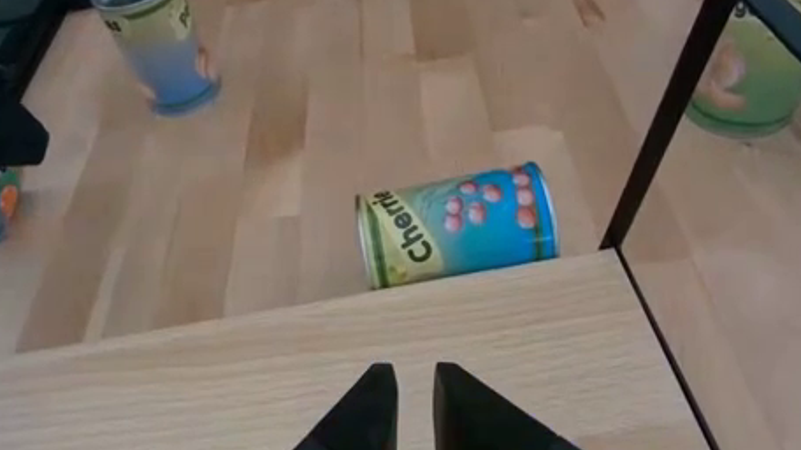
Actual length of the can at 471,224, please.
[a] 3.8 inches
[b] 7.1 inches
[a] 3.8 inches
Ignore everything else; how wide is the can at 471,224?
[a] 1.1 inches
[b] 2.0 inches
[b] 2.0 inches
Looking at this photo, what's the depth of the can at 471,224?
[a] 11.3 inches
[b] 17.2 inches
[a] 11.3 inches
